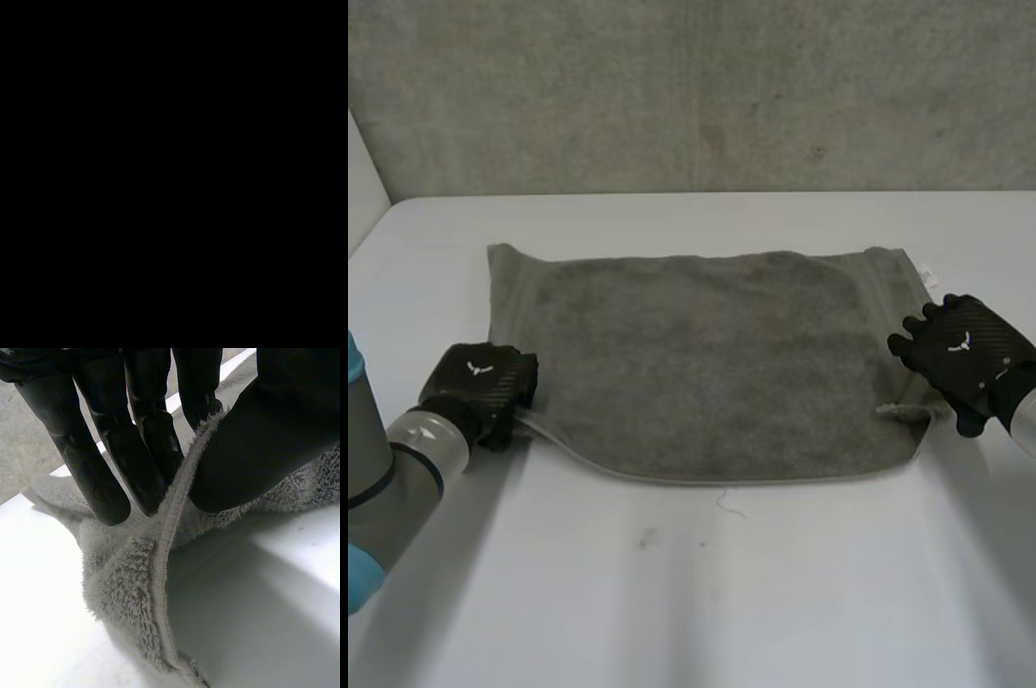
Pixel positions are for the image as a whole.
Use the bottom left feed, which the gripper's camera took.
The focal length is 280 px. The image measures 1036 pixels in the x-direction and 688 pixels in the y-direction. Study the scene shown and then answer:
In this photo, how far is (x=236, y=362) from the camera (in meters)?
0.656

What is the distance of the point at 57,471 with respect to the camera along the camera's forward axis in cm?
59.8

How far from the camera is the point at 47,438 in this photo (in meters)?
0.597

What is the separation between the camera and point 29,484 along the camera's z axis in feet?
2.001

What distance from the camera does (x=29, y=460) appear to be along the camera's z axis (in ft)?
1.960

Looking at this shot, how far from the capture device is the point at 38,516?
1.493ft

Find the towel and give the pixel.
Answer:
[127, 589]

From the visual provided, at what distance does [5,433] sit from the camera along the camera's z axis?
56.7 cm
